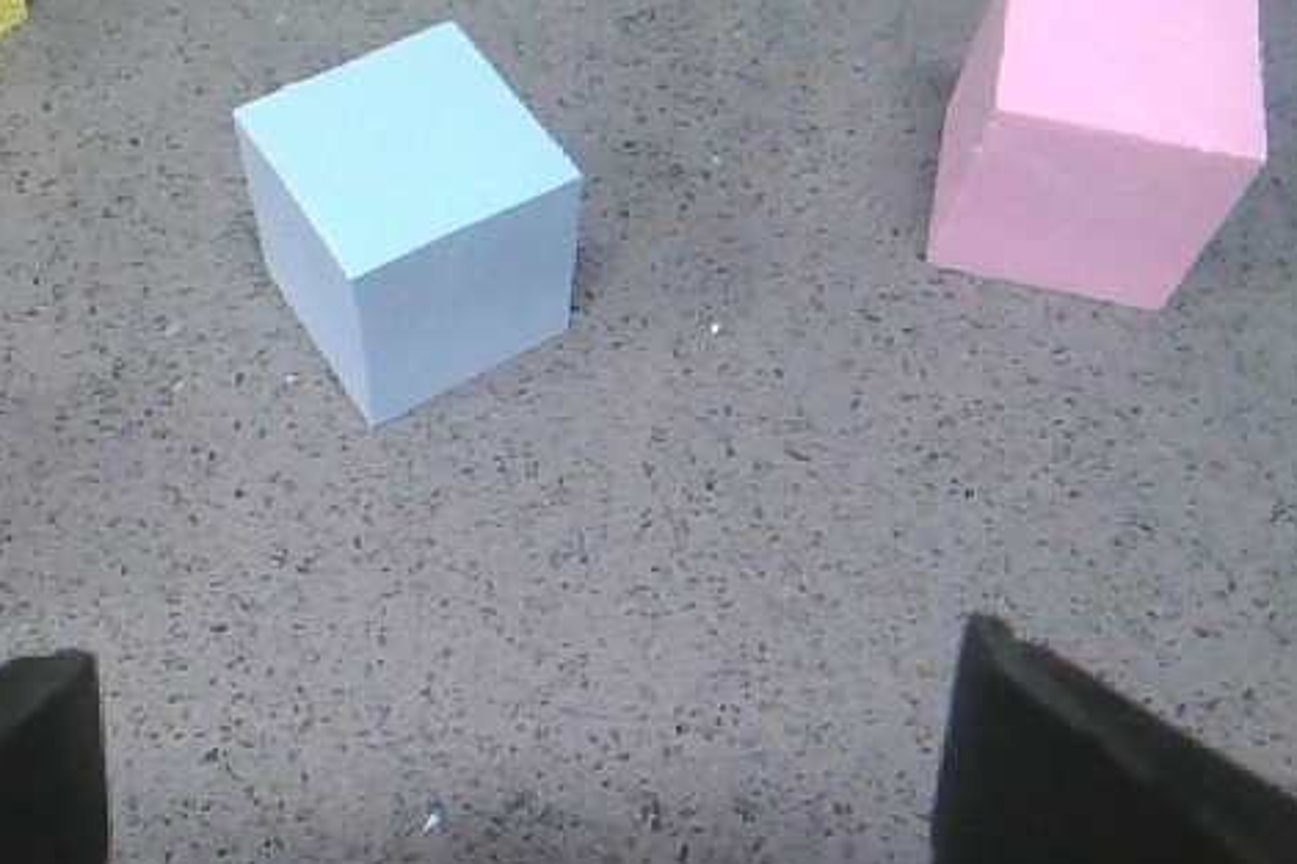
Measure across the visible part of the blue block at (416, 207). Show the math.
True span ≈ 8.2 cm
Endpoints: (345, 64), (494, 363)
Apparent span = √((494 - 345)² + (363 - 64)²) = 334 px
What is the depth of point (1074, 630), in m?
0.315
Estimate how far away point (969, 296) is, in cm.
36.6
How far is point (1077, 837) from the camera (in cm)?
9.1
